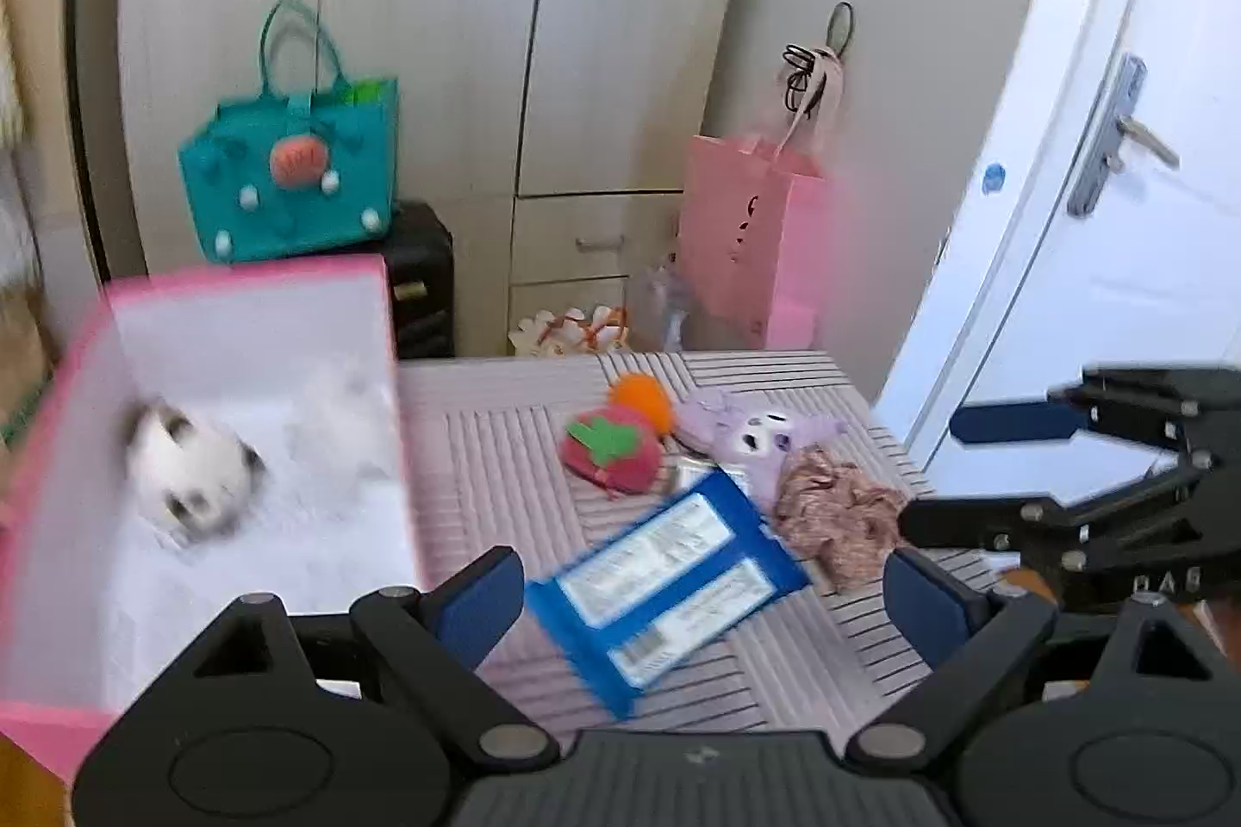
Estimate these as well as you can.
> If you push the box at (260, 330) toward the centre of the photo, on which side of it are you, right or left?
left
> When the box at (260, 330) is dragged toward the photo's centre, which side of it trails, left or right?
left
